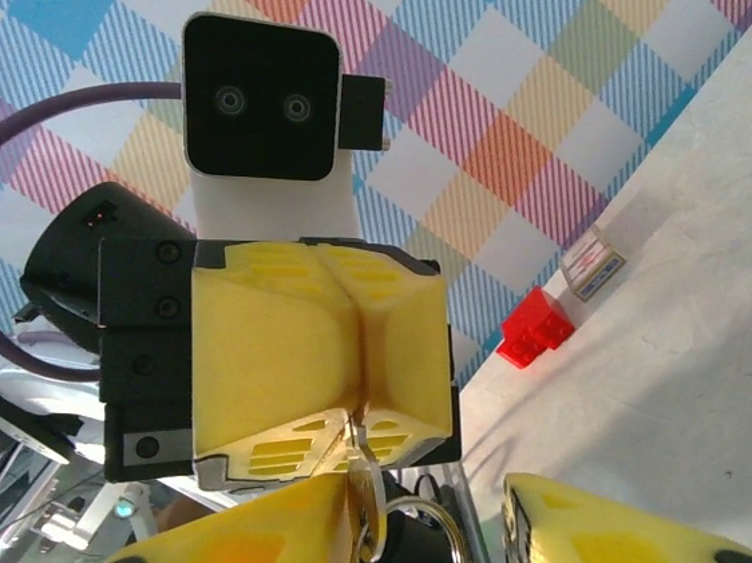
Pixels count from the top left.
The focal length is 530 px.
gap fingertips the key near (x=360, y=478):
14 mm
